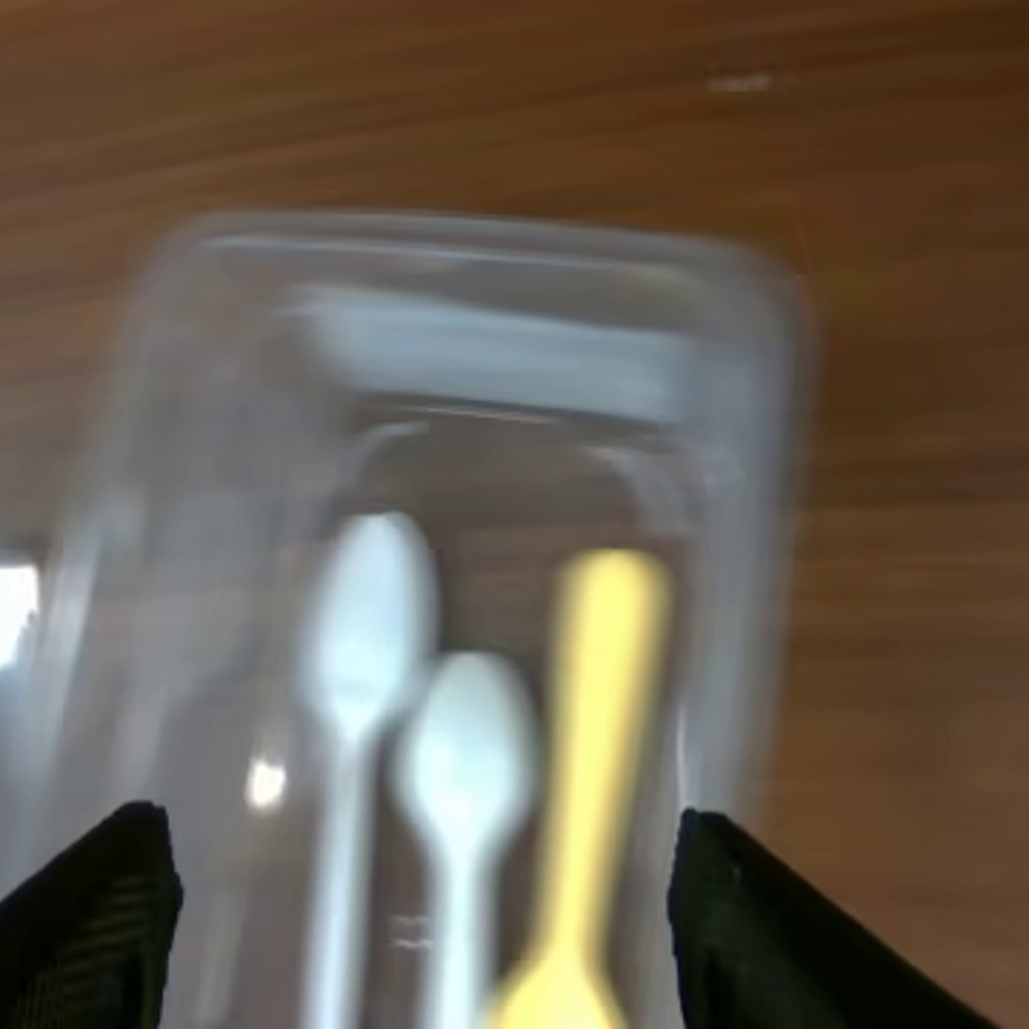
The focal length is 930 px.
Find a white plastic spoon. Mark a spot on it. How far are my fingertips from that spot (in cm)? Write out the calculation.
Where the fingertips would meet: pixel (418, 851), depth ≈ 9.5 cm
White plastic spoon: pixel (375, 604), depth ≈ 26.7 cm
Forward = object depth − fingertip depth = 26.7 − 9.5 = 17.2 cm
Right of the fingertips ≈ -1.3 cm
Down from the fingertips ≈ -0.8 cm
Total distance = √(forward² + right² + down²) = √(17.2² + (-1.3)² + (-0.8)²) = 17.3 cm
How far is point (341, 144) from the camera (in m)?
0.305
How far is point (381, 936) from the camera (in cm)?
25.7
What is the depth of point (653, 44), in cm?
28.6
